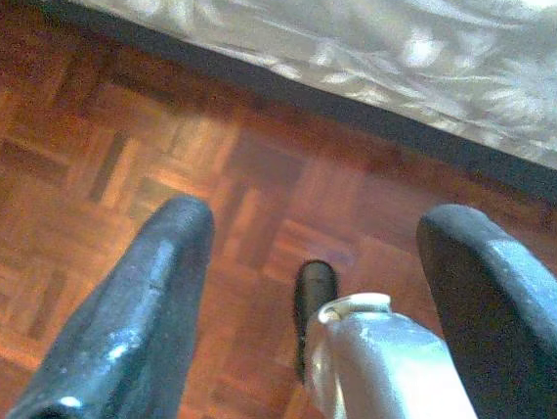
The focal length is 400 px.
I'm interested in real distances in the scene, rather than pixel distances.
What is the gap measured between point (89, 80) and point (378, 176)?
55.4 centimetres

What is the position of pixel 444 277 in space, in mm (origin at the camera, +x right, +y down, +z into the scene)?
(39, 16, 91)

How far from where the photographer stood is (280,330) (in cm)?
69.1

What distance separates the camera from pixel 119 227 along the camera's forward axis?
716mm

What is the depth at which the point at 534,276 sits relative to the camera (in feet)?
0.219

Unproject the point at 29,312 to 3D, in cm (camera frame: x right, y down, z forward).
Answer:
(-45.4, 18.8, 72.8)

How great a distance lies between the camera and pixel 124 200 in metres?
0.716

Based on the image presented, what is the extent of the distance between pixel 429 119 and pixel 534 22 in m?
0.184

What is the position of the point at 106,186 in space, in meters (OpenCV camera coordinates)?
(-0.313, -0.042, 0.719)

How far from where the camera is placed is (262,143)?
696mm

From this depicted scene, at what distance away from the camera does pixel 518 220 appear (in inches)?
25.69

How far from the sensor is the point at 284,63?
0.454m

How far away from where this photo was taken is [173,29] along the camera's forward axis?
46.6cm

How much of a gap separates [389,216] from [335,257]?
0.117m

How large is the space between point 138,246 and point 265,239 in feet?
2.053

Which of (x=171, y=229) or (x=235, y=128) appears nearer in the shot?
(x=171, y=229)

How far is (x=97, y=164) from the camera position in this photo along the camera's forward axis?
722 millimetres

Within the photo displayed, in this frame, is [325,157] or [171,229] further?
[325,157]

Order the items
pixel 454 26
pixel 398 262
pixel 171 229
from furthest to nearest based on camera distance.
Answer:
pixel 398 262 > pixel 454 26 > pixel 171 229

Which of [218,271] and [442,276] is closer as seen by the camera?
[442,276]

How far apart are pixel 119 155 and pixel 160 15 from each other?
0.339 m

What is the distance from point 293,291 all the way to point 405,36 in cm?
46.7

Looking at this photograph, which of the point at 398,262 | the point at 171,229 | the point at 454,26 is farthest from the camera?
the point at 398,262
